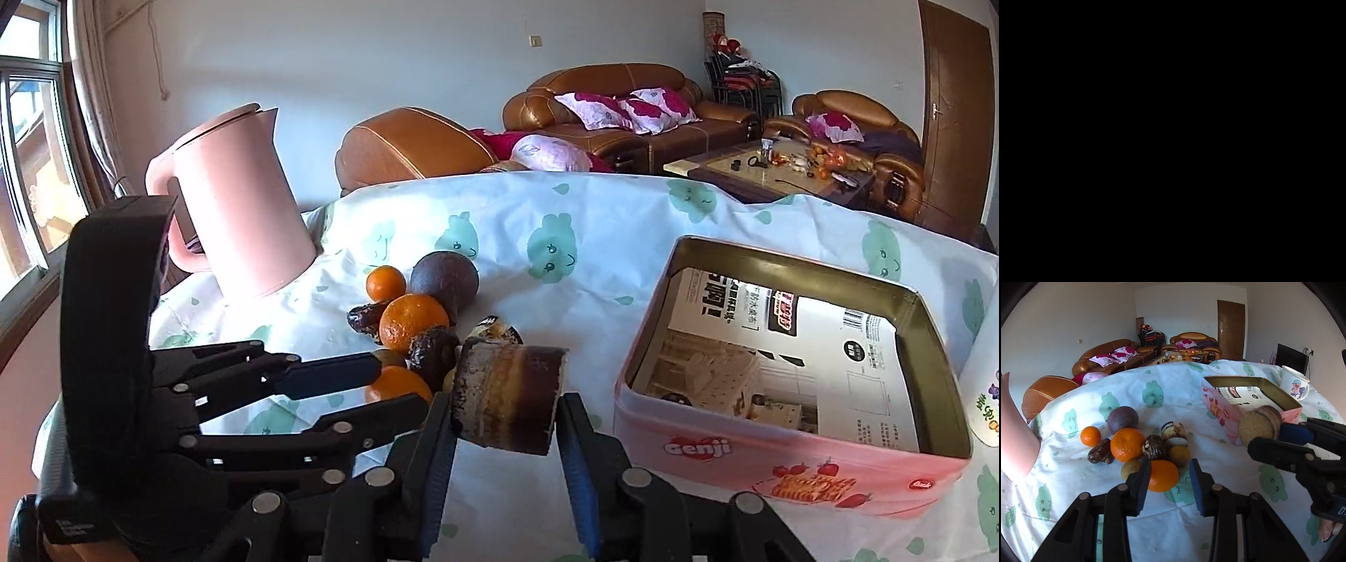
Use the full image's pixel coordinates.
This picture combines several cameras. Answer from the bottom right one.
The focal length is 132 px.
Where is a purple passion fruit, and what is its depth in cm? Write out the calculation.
Location: (1123, 420)
Endpoints: (1106, 423), (1138, 414)
Span in the image = √((1138 - 1106)² + (423 - 414)²) = 33 px
Physical span ≈ 4.9 cm
Depth = focal length × physical span / span in the image = 132 × 4.9 / 33 = 19.6 cm
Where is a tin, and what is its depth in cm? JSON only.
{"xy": [1218, 409], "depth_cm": 20.4}
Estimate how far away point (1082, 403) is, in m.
0.227
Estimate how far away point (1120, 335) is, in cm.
273.7
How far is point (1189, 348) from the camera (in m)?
2.896
